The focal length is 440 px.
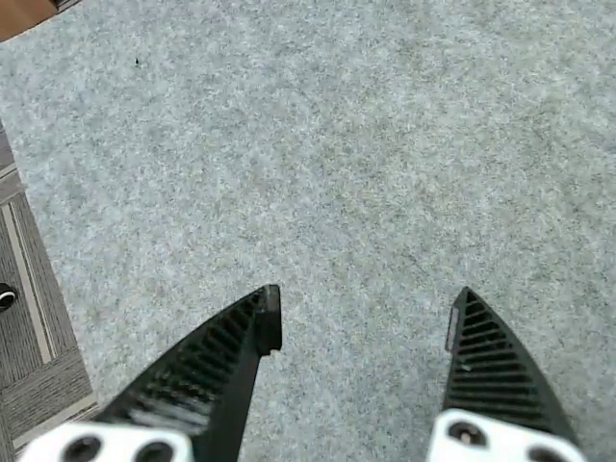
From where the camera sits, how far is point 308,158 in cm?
23.7

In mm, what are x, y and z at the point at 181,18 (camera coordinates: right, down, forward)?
(-78, -140, 295)

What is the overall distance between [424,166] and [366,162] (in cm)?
2.9

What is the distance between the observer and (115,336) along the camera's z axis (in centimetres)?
23.4

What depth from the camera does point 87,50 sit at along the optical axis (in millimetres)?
308

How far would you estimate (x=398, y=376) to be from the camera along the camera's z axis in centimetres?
19.2

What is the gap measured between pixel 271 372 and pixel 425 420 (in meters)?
0.071

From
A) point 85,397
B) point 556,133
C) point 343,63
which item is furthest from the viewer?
point 85,397

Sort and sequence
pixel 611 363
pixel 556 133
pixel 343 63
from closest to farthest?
pixel 611 363
pixel 556 133
pixel 343 63

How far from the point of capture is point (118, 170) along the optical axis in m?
0.268

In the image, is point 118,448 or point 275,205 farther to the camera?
point 275,205

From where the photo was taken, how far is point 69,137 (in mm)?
287

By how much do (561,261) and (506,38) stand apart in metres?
0.121

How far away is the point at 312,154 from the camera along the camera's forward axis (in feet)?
0.779

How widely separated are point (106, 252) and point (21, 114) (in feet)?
0.441

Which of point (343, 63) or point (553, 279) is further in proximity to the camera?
point (343, 63)

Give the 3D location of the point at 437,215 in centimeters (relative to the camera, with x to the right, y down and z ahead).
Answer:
(6.7, -0.6, 21.0)

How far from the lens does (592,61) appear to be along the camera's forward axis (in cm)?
21.4

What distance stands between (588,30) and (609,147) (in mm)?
66

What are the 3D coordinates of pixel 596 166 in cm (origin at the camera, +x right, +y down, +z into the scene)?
(13.5, -2.7, 19.8)

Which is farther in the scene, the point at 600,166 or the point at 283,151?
the point at 283,151

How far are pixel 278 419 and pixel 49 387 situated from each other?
46.87 inches

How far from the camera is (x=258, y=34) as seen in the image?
275mm
